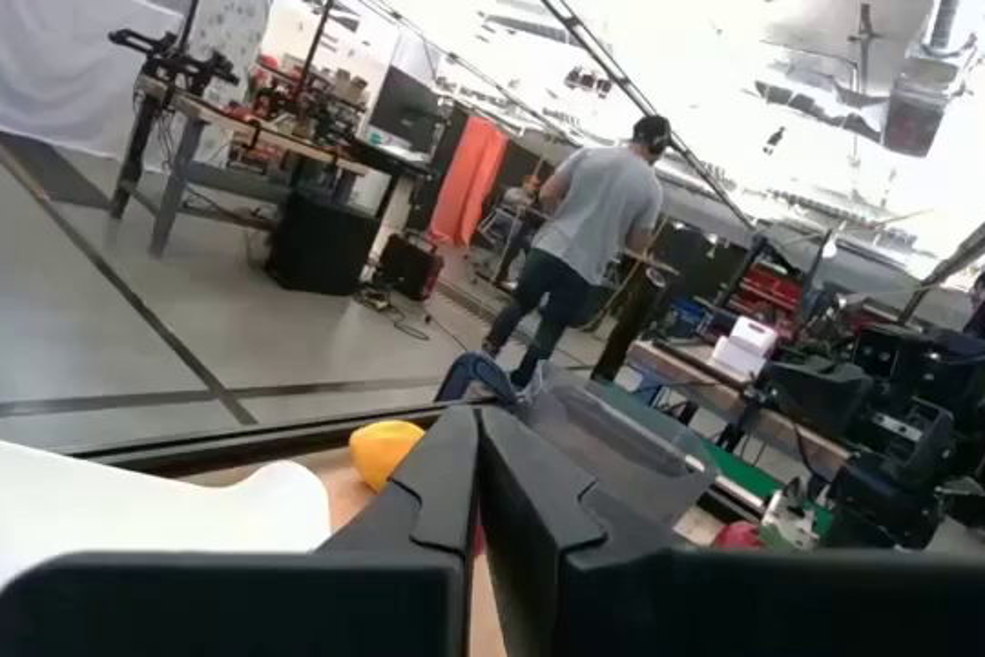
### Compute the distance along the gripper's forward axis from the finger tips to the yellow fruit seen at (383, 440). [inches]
11.1 inches

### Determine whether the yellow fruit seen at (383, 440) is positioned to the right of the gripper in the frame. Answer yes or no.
no

